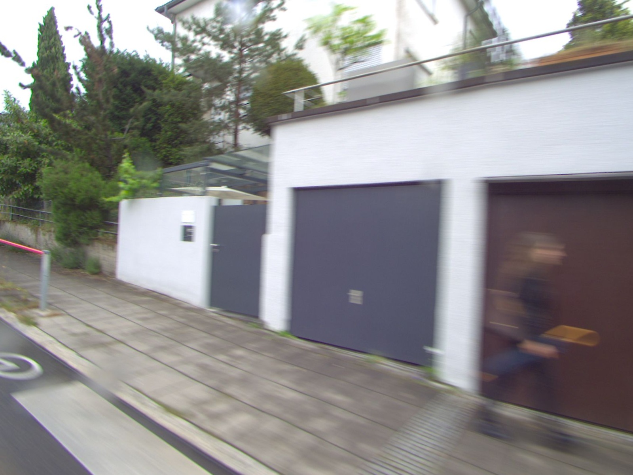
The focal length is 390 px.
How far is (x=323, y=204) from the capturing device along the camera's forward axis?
17.5 feet

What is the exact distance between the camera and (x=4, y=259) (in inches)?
397

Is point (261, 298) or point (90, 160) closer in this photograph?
point (261, 298)

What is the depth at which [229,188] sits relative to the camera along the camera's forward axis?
29.1 feet

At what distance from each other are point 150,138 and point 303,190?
880 cm

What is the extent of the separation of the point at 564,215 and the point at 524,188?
1.46ft

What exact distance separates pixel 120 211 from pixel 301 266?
5075 millimetres

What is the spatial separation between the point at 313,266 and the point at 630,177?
3.56m

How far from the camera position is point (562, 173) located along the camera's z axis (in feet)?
11.7

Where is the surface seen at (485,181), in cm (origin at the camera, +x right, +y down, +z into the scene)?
(170, -54, 386)

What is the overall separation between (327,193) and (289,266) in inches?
45.2

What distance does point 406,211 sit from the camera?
179 inches

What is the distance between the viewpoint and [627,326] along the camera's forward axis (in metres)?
3.32

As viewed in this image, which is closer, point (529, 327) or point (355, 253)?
point (529, 327)

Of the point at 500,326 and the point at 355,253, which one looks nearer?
the point at 500,326

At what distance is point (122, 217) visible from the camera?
27.8 feet

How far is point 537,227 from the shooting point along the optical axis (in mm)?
3782

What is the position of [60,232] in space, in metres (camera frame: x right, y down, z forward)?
(-5.78, -0.09, 9.20)

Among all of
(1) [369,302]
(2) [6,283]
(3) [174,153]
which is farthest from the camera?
(3) [174,153]

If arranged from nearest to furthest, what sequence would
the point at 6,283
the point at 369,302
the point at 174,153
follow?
the point at 369,302
the point at 6,283
the point at 174,153

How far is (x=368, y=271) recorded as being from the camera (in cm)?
484

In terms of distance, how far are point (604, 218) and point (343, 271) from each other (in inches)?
112

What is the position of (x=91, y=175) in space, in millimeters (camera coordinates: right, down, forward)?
(-5072, -1337, 9193)
